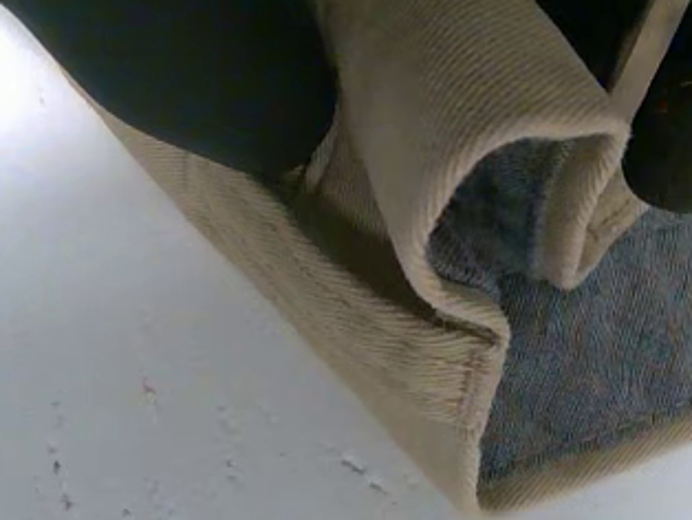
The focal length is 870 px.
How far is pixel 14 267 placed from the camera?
0.132 metres

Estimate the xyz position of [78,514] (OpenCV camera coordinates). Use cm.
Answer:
(-3.7, 3.5, 12.6)

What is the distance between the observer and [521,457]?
139 millimetres

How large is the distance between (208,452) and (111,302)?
2.6 cm

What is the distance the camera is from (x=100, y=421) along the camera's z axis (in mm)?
129

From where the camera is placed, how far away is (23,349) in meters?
0.130

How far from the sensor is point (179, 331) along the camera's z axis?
134mm

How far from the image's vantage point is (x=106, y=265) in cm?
13.4

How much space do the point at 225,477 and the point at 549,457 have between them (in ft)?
0.166

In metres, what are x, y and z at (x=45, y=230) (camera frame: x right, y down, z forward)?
(-0.045, -0.005, 0.134)

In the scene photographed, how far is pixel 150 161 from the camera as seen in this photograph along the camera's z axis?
134 millimetres

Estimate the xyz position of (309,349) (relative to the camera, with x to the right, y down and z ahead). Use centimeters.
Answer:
(-0.5, 1.3, 13.6)

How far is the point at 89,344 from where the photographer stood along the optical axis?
5.16 inches

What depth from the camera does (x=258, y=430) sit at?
132mm
